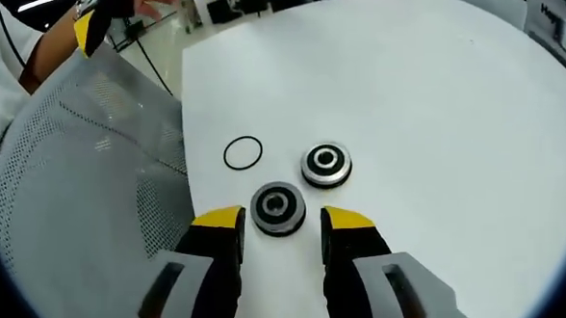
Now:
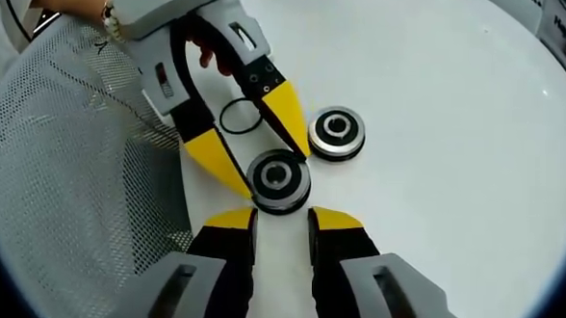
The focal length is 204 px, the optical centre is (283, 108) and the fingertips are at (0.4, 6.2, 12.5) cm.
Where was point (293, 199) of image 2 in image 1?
[291, 223]
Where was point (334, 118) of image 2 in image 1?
[323, 151]
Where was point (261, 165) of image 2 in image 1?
[262, 196]
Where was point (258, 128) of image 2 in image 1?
[258, 164]
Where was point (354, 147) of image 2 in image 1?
[343, 175]
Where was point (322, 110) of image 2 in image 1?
[313, 144]
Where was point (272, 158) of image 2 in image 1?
[271, 190]
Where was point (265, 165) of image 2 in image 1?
[265, 196]
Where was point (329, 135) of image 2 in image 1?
[319, 167]
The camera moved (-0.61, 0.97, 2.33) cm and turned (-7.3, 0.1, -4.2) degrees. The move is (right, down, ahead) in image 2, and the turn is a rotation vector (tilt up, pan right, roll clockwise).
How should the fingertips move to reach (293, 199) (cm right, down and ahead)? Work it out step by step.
Same point in image 1: (291, 223)
Lens distortion: too large to triangulate
Estimated depth ≈ 11.4 cm
Right of the camera ≈ 0.6 cm
Down from the camera ≈ 5.5 cm
From the fingertips = (right, down, depth) − fingertips = (0.6, 5.5, 11.4) − (0.4, 6.2, 12.5) = (0.2, -0.7, -1.1) cm
Would the fingertips close on that exact spot? yes
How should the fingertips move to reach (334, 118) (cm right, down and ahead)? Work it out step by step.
Same point in image 1: (323, 151)
Lens distortion: small
With the camera's turn undone = (323, 151) rotated by (7.3, -0.1, 4.2) degrees = (320, 127)
Shift in x = 320 − 334 = -14 px
Pixels from centre = 320 − 283 = 37 px
Depth = (focal length × move right − pixels from centre × move ahead) ÷ shift = (204 × (-0.61) − 37 × 2.33) ÷ (-14) = (-124.44 − 86.21) ÷ (-14) = -210.65 ÷ (-14) = 15.0 cm
Right of the camera = (x − centre x) × depth ÷ focal length = (334 − 283) × 15.0 ÷ 204 = 3.8 cm
Down from the camera = (y − centre y) × depth ÷ focal length = (118 − 108) × 15.0 ÷ 204 = 0.7 cm
From the fingertips = (right, down, depth) − fingertips = (3.8, 0.7, 15.0) − (0.4, 6.2, 12.5) = (3.4, -5.5, 2.5) cm
Would the fingertips close on that exact spot? no
